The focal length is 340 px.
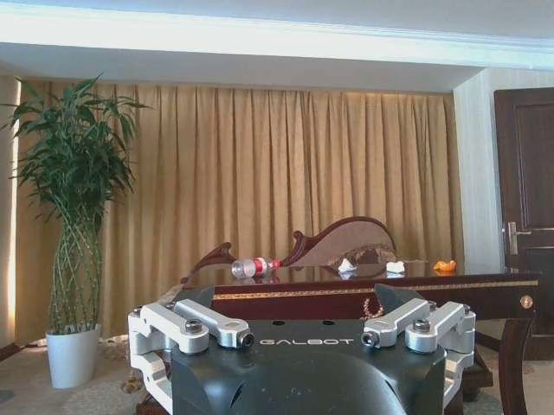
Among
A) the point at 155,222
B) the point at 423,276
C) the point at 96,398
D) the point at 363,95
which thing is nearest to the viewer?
the point at 423,276

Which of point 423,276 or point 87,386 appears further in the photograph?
point 87,386

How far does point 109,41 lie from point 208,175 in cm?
127.3

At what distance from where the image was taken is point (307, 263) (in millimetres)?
2576

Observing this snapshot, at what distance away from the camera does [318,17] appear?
239.9 centimetres

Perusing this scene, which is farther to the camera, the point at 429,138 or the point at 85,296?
the point at 429,138

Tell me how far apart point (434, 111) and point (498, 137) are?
1.093m

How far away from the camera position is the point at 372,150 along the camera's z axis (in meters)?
3.368

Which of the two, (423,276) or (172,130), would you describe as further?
(172,130)

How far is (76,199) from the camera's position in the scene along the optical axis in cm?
226.1

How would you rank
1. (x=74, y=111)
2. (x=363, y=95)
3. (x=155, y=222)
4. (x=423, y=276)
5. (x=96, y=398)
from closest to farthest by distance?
(x=423, y=276), (x=96, y=398), (x=74, y=111), (x=155, y=222), (x=363, y=95)

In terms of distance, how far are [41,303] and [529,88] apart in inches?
168.48

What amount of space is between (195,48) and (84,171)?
1127mm

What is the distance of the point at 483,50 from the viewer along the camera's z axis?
8.794 feet

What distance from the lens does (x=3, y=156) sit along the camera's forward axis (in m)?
2.673

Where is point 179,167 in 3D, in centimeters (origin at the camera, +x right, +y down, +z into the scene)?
(-89.5, -40.4, 307.3)

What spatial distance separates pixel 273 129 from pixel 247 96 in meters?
0.401

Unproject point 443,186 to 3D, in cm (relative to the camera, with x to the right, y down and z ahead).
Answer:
(167.0, -26.0, 343.2)

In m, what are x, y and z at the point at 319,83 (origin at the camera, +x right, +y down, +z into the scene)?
(0.362, -1.131, 2.983)

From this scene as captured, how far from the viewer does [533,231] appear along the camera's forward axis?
2.446m

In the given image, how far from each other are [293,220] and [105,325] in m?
1.853

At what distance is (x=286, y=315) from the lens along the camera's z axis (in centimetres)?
102.4

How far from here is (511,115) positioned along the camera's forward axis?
2525 mm
